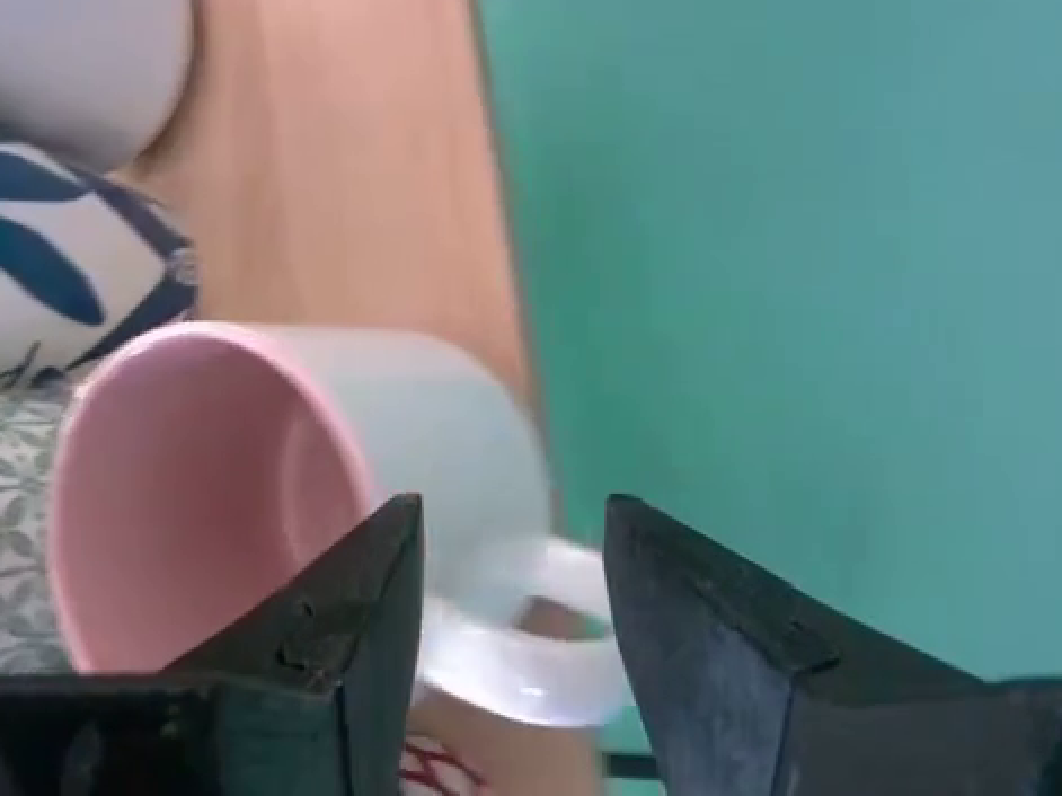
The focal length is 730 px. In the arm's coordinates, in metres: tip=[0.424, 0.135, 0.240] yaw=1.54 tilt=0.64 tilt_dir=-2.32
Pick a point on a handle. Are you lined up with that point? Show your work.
Handle: pixel (549, 682)
Where the gripper would land if lowered vertically: (744, 467)
Error right in the picture ≈ -0.002 m
Error up in the picture ≈ -0.029 m
Picture right, in the arm's axes = (cos(yaw), sin(yaw)) = (cos(1.54), sin(1.54)) = (0.031, 1.000)
Picture up, in the arm's axes = (-sin(yaw), cos(yaw)) = (-1.000, 0.031)
Move = error right × picture right + error up × picture up = -0.002 × (0.031, 1.000) + (-0.029) × (-1.000, 0.031) = (0.029, -0.003) m
Target = tip + move = (0.424, 0.135) + (0.029, -0.003) = (0.453, 0.132) m
Distance to move = √(0.029² + (-0.003)²) = 0.029 m
Lined up (within 0.02 m)? 0.029 ≥ 0.02, so no
